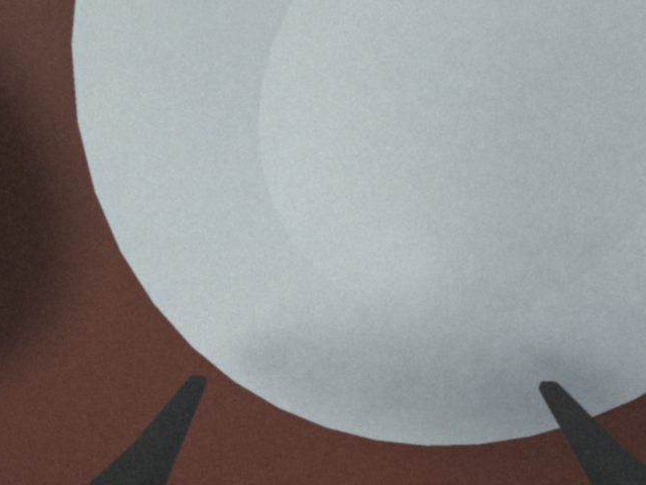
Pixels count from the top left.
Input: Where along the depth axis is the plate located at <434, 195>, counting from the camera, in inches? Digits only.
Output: 5.9
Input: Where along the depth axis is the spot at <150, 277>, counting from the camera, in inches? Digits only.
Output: 5.9
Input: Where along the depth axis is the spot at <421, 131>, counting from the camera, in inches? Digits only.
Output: 5.5
